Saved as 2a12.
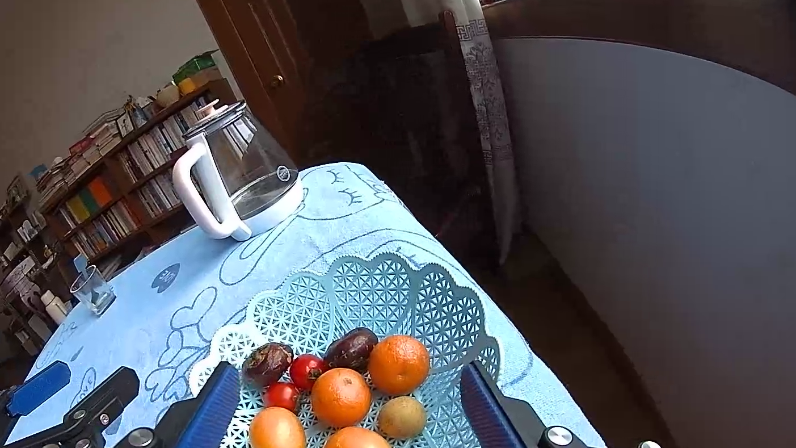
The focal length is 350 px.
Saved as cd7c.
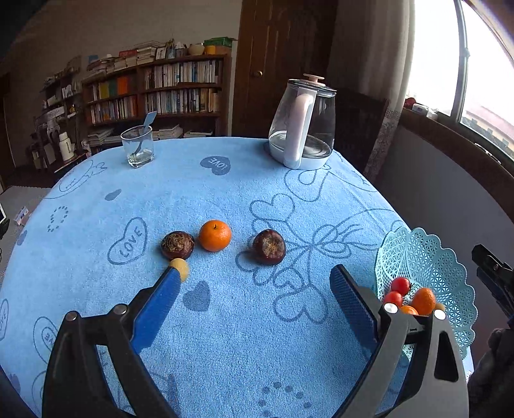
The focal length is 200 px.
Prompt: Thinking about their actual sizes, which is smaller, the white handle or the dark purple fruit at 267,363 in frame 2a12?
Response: dark purple fruit

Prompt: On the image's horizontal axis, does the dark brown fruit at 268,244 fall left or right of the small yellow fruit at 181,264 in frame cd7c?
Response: right

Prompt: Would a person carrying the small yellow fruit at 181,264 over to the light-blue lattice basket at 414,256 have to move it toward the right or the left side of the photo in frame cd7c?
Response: right

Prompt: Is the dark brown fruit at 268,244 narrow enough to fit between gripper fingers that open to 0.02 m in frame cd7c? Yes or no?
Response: no

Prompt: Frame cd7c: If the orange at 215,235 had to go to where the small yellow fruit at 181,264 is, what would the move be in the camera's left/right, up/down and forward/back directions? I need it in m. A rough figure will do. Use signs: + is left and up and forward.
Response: (0.03, -0.03, -0.03)

